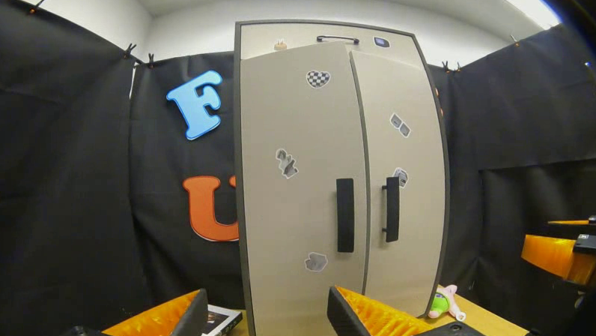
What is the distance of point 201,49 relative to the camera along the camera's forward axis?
1.30 m

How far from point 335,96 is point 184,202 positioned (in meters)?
0.80

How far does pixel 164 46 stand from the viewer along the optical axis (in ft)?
4.18

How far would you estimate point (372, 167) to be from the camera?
435mm

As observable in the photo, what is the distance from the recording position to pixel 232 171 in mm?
984

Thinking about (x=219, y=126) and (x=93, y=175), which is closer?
(x=93, y=175)

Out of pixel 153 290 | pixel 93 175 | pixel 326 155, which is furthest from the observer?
pixel 153 290

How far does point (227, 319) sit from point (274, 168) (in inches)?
25.19

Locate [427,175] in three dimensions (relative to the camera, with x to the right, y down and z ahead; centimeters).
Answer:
(29.2, 1.2, 48.5)

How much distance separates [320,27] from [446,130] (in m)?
1.04

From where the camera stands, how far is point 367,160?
43.1 centimetres

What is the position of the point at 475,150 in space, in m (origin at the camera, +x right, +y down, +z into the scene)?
(1.121, -0.154, 1.201)

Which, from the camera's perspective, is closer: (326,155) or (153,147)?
(326,155)

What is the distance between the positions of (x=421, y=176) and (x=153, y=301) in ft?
3.95

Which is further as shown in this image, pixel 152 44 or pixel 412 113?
pixel 152 44

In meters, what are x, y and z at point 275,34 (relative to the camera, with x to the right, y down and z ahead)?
(-0.046, -0.394, 0.530)

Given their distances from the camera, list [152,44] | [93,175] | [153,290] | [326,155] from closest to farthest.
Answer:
1. [326,155]
2. [93,175]
3. [153,290]
4. [152,44]

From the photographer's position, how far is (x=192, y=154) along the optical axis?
37.80 inches

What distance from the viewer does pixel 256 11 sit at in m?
1.40

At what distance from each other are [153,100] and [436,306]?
59.56 inches

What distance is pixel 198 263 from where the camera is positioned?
2.902 ft

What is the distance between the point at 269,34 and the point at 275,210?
494 millimetres

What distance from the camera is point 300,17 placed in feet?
4.66
